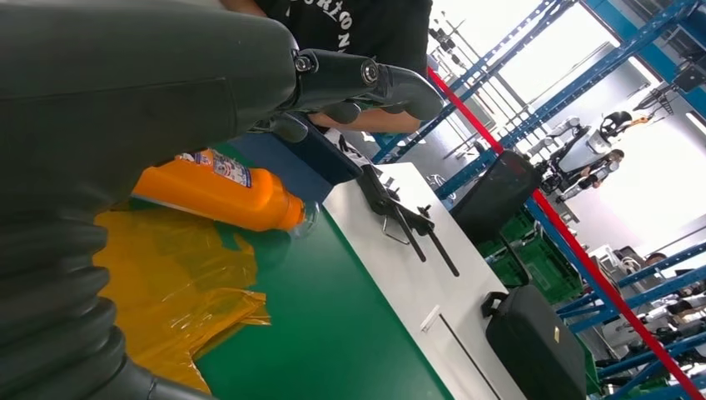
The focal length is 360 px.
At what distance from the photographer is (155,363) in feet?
0.959
